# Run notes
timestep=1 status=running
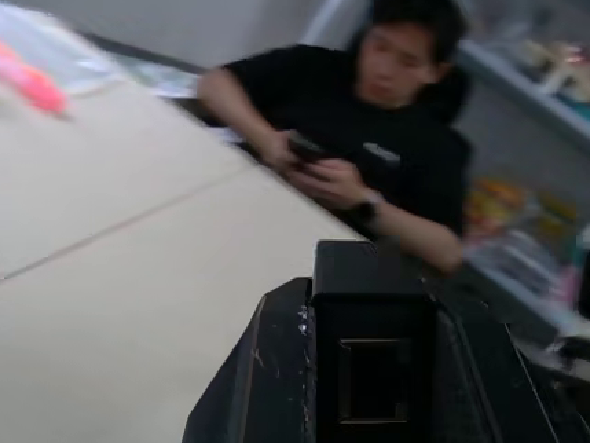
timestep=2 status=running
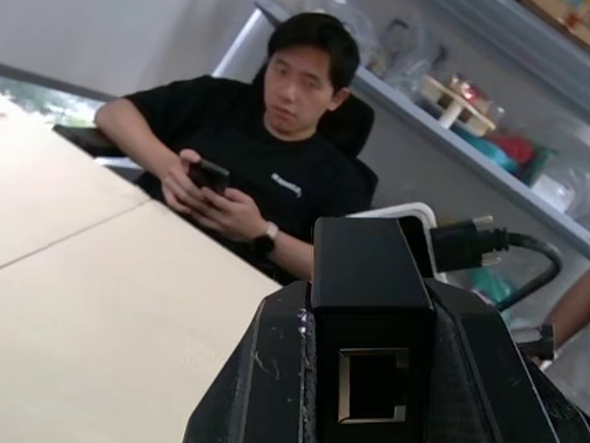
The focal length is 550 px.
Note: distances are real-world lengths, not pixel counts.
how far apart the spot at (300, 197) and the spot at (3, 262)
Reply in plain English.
The distance from the spot at (300, 197) to the spot at (3, 262) is 81.7 cm.
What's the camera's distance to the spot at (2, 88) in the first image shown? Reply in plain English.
Seen from the camera, the spot at (2, 88) in the first image shown lies at a depth of 47.9 cm.
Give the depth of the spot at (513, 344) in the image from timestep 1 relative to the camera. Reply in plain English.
Along the camera's viewing axis, the spot at (513, 344) in the image from timestep 1 is 6.9 cm out.
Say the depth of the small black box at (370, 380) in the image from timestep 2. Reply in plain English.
The estimated depth of the small black box at (370, 380) in the image from timestep 2 from the camera is 8.2 cm.
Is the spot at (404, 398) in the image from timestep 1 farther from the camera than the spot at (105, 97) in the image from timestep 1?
no
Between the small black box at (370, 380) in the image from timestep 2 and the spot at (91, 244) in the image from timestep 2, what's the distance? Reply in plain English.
The real-world distance between the small black box at (370, 380) in the image from timestep 2 and the spot at (91, 244) in the image from timestep 2 is approximately 50.0 cm.
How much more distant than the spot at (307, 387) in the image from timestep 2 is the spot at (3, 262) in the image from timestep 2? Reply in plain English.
Along the optical axis, the spot at (3, 262) in the image from timestep 2 is offset behind the spot at (307, 387) in the image from timestep 2 by 35.7 cm.
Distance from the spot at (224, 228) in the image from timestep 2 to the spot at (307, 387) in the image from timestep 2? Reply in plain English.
The distance from the spot at (307, 387) in the image from timestep 2 to the spot at (224, 228) in the image from timestep 2 is 84.8 cm.
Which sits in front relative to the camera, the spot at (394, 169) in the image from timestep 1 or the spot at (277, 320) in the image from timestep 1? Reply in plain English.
From the camera's viewpoint, the closer of the spot at (394, 169) in the image from timestep 1 and the spot at (277, 320) in the image from timestep 1 is the spot at (277, 320) in the image from timestep 1.
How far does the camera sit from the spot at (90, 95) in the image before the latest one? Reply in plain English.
Relative to the camera, the spot at (90, 95) in the image before the latest one sits at a depth of 59.0 cm.
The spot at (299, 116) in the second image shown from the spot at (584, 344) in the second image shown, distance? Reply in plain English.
The estimated distance from the spot at (584, 344) in the second image shown to the spot at (299, 116) in the second image shown is 73.6 cm.
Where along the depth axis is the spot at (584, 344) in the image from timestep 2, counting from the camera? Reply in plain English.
The camera sees the spot at (584, 344) in the image from timestep 2 at a depth of 98.9 cm.
